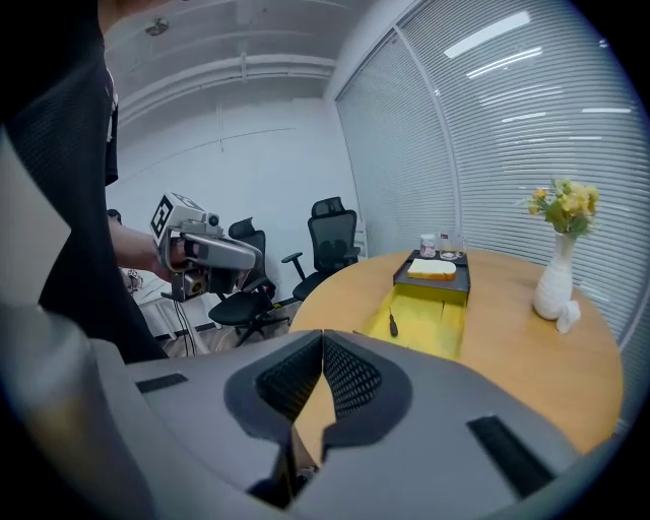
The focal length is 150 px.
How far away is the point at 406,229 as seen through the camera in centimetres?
115.6

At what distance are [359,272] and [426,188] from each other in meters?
0.78

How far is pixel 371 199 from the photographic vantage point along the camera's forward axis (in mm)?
1478

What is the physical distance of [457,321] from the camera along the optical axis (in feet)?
0.90

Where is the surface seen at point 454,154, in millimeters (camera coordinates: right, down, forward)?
(730, -579, 613)

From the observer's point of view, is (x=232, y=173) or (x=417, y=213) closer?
(x=417, y=213)

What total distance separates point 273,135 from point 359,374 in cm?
209.5

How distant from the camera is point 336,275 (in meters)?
0.69

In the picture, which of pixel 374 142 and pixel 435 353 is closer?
pixel 435 353

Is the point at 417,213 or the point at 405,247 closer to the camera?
the point at 417,213

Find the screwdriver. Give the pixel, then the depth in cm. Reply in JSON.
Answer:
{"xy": [393, 326], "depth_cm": 31.3}

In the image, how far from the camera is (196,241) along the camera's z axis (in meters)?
0.16

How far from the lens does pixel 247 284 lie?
1.42 metres

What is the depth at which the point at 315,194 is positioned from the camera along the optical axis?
169.4cm

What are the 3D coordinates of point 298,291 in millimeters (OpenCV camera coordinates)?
(-233, 298, 1265)

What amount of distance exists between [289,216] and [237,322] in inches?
46.62

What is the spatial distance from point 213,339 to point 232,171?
6.242 feet

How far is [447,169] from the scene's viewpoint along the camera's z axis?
69.1cm
